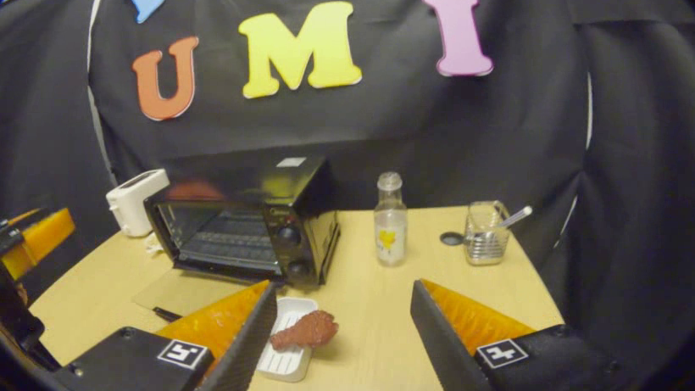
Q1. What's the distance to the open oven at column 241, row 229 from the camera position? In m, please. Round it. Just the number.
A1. 0.62

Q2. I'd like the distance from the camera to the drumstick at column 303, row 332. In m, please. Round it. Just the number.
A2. 0.28

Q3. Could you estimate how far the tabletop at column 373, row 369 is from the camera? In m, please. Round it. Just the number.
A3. 0.29

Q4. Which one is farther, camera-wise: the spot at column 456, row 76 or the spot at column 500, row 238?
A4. spot at column 456, row 76

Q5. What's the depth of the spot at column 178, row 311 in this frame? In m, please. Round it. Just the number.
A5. 0.40

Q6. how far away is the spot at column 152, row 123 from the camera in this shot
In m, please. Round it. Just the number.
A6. 0.79

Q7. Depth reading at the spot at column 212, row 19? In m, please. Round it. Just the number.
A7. 0.63

